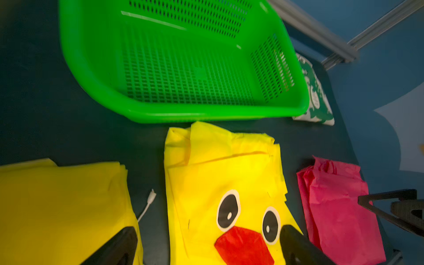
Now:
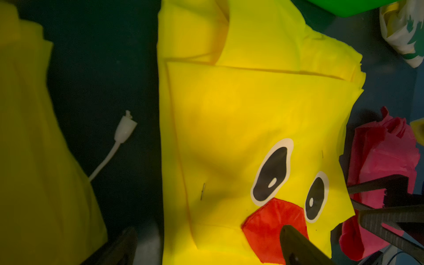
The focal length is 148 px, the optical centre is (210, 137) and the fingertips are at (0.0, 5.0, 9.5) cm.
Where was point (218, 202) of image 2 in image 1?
[197, 230]
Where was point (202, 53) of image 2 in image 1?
[182, 160]
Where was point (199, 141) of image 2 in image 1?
[185, 197]
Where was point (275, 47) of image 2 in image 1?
[216, 149]
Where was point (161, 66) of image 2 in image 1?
[166, 170]
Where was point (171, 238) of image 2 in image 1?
[174, 252]
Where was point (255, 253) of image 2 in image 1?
[225, 262]
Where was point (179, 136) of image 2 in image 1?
[175, 196]
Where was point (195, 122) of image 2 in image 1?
[181, 190]
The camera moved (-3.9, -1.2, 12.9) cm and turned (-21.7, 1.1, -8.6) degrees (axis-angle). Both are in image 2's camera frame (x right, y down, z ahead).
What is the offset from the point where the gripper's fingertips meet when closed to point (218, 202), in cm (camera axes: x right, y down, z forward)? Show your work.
In image 1: (197, 230)
Lens distortion: small, but non-square pixels can throw off triangulation
Estimated depth ≈ 11.0 cm
Right of the camera ≈ 0.6 cm
Down from the camera ≈ 4.6 cm
Offset = (right, down, depth) − fingertips = (0.6, 4.6, 11.0) − (0.0, 5.0, 9.5) = (0.6, -0.4, 1.5) cm
If I closed now, would that point be between the fingertips? no
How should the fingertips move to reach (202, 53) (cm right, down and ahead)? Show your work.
In image 1: (182, 160)
Lens distortion: small, but non-square pixels can throw off triangulation
Estimated depth ≈ 8.9 cm
Right of the camera ≈ -0.5 cm
Down from the camera ≈ -4.7 cm
Offset = (right, down, depth) − fingertips = (-0.5, -4.7, 8.9) − (0.0, 5.0, 9.5) = (-0.5, -9.7, -0.6) cm
If I closed now, would that point be between the fingertips? no
